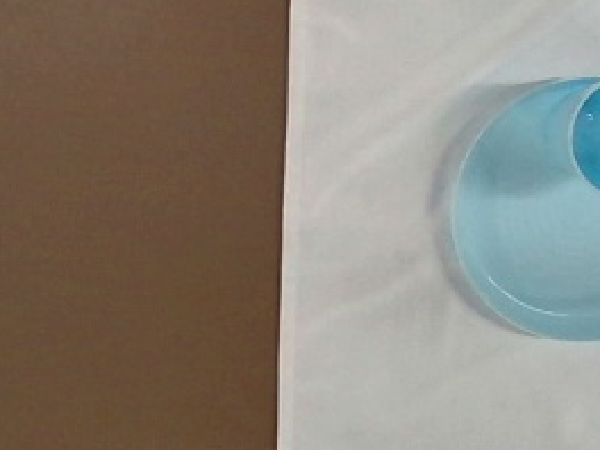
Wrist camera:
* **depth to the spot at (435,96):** 61.0 centimeters.
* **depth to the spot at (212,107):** 60.8 centimeters.
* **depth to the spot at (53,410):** 64.7 centimeters.
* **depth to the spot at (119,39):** 59.7 centimeters.
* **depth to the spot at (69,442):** 65.3 centimeters.
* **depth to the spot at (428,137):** 61.5 centimeters.
